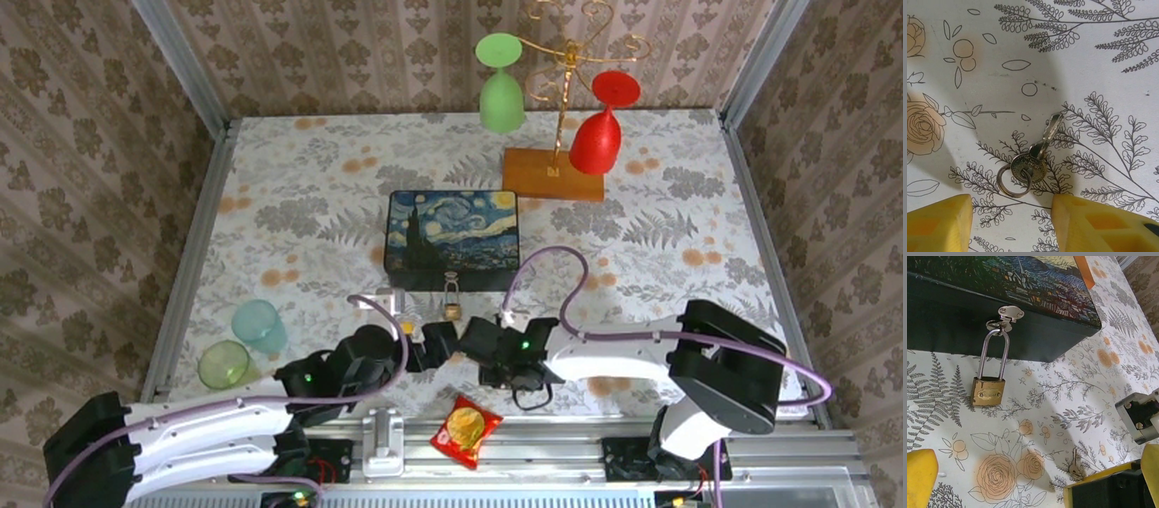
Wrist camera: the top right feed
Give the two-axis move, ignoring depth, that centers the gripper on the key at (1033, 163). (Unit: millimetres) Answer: 8 millimetres right and 20 millimetres up
